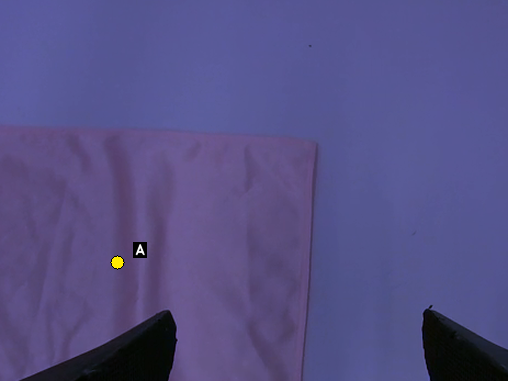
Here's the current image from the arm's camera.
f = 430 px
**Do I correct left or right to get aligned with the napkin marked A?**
left

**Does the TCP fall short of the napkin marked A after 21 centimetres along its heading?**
nope

